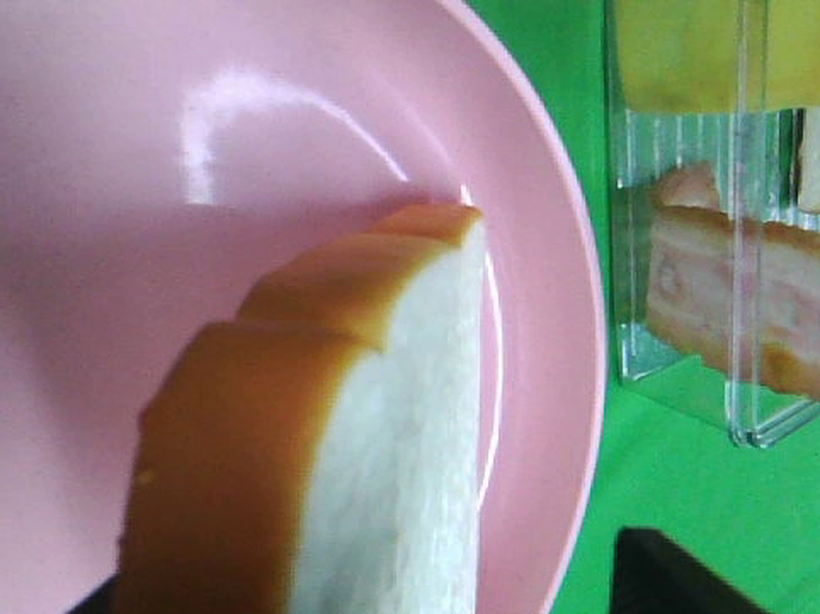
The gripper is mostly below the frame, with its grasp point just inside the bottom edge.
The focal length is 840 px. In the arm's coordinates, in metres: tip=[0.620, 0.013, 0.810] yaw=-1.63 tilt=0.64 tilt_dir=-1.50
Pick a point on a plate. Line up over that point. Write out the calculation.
Plate: pixel (91, 169)
Spot straight below the gripper: (194, 441)
Offset right in the picture ≈ -0.016 m
Offset up in the picture ≈ 0.056 m
Picture right, in the arm's axes = (cos(yaw), sin(yaw)) = (cos(-1.63), sin(-1.63)) = (-0.059, -0.998)
Picture up, in the arm's axes = (-sin(yaw), cos(yaw)) = (0.998, -0.059)
Move = offset right · picture right + offset up · picture up = -0.016 · (-0.059, -0.998) + 0.056 · (0.998, -0.059) = (0.057, 0.013) m
Target = tip + move = (0.620, 0.013) + (0.057, 0.013) = (0.677, 0.026) m
Length of the move = √(0.057² + 0.013²) = 0.058 m
Lined up before the move (within 0.02 m)? 0.058 ≥ 0.02, so no
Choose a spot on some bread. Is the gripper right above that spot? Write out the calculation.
Bread: pixel (295, 608)
Spot straight below the gripper: (194, 441)
Offset right in the picture ≈ -0.032 m, ignoring height (the point only appears right of the landing spot because of the viewpoint)
Offset up in the picture ≈ 0.024 m, ignoring height (the point only appears below the landing spot because of the viewpoint)
Picture right, in the arm's axes = (cos(yaw), sin(yaw)) = (cos(-1.63), sin(-1.63)) = (-0.059, -0.998)
Picture up, in the arm's axes = (-sin(yaw), cos(yaw)) = (0.998, -0.059)
Move = offset right · picture right + offset up · picture up = -0.032 · (-0.059, -0.998) + 0.024 · (0.998, -0.059) = (0.026, 0.031) m
Target = tip + move = (0.620, 0.013) + (0.026, 0.031) = (0.646, 0.044) m
Length of the move = √(0.026² + 0.031²) = 0.040 m
Lined up (within 0.02 m)? 0.040 ≥ 0.02, so no
